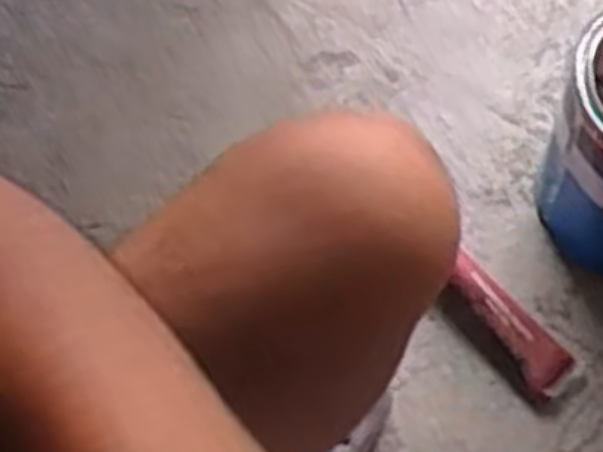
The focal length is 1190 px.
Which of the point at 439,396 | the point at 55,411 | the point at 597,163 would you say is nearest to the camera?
the point at 55,411

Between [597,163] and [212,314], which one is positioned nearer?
[212,314]

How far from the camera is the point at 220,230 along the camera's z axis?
1.747 ft

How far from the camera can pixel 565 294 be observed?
1040 mm

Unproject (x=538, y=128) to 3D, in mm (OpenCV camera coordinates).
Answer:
(222, -92, 1097)

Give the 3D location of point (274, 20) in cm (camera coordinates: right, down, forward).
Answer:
(-2.6, -20.1, 115.9)

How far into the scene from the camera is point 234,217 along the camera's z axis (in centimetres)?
53.2

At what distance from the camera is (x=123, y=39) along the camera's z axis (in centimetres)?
115.2

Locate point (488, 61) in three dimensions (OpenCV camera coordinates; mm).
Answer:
(183, -162, 1151)

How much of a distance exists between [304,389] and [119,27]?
0.700 metres

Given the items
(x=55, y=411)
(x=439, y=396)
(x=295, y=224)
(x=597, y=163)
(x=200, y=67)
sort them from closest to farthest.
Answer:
(x=55, y=411)
(x=295, y=224)
(x=597, y=163)
(x=439, y=396)
(x=200, y=67)

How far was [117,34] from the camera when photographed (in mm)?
1153

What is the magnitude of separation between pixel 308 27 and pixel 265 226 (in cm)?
66.6

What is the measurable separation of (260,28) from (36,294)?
0.829 m

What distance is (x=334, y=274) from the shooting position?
0.528 meters

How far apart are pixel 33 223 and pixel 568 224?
69.8cm

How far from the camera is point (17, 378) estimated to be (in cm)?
33.9

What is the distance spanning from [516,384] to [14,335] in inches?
27.57

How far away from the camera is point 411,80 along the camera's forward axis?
1.143 metres

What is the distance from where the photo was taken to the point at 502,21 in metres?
1.171

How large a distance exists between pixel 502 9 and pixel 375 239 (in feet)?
2.304

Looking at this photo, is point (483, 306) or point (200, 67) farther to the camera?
point (200, 67)

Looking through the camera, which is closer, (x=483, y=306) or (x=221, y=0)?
(x=483, y=306)
